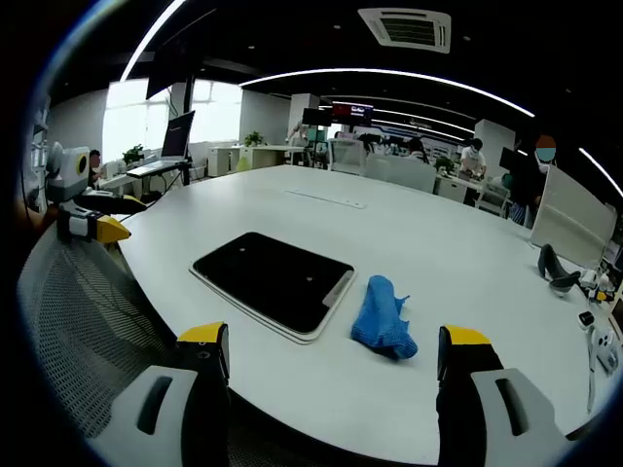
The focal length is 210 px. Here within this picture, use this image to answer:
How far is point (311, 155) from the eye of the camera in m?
4.11

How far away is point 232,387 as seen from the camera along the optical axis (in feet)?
0.44

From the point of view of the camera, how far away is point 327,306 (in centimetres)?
23.8

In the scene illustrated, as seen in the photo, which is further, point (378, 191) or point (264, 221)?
point (378, 191)

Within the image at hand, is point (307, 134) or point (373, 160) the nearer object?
point (373, 160)

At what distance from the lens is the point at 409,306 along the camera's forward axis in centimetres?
25.3

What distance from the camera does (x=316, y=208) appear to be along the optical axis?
1.915 ft

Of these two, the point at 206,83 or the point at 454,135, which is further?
the point at 454,135

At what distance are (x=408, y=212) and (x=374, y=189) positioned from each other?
29.4cm

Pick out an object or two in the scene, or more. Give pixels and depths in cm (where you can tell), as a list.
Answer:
- table (458, 252): 41.5 cm
- mirror (274, 282)
- cleaning cloth (384, 318): 19.8 cm

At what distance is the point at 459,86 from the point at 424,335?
4.96 meters

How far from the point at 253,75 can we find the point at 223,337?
19.425 feet

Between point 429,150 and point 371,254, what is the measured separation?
244.89 inches

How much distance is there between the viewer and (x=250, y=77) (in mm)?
3938

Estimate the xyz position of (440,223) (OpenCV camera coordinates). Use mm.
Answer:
(380, -42, 592)

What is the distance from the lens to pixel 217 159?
4011mm

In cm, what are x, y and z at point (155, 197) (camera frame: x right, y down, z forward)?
(-62.5, -14.2, 56.2)

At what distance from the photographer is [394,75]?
3547mm
